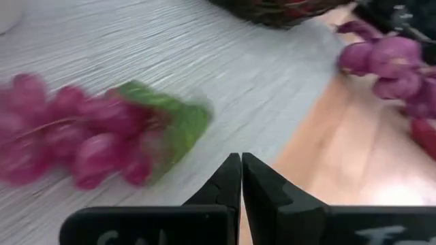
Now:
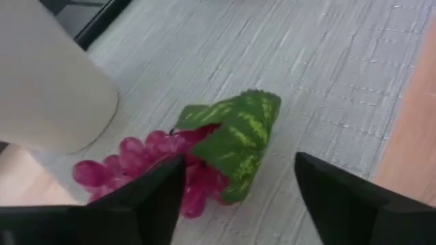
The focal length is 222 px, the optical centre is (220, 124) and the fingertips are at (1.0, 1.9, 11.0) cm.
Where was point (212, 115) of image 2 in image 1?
[160, 101]
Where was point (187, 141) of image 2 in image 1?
[124, 112]
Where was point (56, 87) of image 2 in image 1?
out of view
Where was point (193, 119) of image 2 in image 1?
[140, 95]
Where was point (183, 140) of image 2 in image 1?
[120, 109]
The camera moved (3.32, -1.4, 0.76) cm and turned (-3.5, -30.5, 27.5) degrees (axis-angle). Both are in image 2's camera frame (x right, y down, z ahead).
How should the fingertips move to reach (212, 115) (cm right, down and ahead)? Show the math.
Same point in image 1: (160, 101)
Lens distortion: small
Corrected for the turn = (160, 101) rotated by (3.5, 30.5, -27.5) degrees = (269, 90)
Parallax in x = 269 - 212 = 57 px
Pixels from centre = 269 - 220 = 49 px
Depth = (focal length · move right - pixels from centre · move ahead) / parallax = (222 · 3.32 - 49 · 0.76) / 57 = (737.04 - 37.24) / 57 = 699.8 / 57 = 12.3 cm
Right of the camera = (x - centre x) · depth / focal length = (212 - 220) · 12.3 / 222 = -0.4 cm
Down from the camera = (y - centre y) · depth / focal length = (115 - 124) · 12.3 / 222 = -0.5 cm
From the fingertips = (right, down, depth) - fingertips = (-0.4, -0.5, 12.3) - (1.0, 1.9, 11.0) = (-1.4, -2.4, 1.3) cm
If I closed now, would that point be between the fingertips? no
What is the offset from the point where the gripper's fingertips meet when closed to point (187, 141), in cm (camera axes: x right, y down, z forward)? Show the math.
Same point in image 1: (124, 112)
Lens distortion: small
Corrected for the turn = (124, 112) rotated by (3.5, 30.5, -27.5) degrees = (245, 115)
Parallax in x = 245 - 187 = 58 px
Pixels from centre = 245 - 220 = 25 px
Depth = (focal length · move right - pixels from centre · move ahead) / parallax = (222 · 3.32 - 25 · 0.76) / 58 = (737.04 - 19) / 58 = 718.04 / 58 = 12.4 cm
Right of the camera = (x - centre x) · depth / focal length = (187 - 220) · 12.4 / 222 = -1.8 cm
Down from the camera = (y - centre y) · depth / focal length = (141 - 124) · 12.4 / 222 = 0.9 cm
From the fingertips = (right, down, depth) - fingertips = (-1.8, 0.9, 12.4) - (1.0, 1.9, 11.0) = (-2.8, -1.0, 1.4) cm
If I closed now, would that point be between the fingertips? no
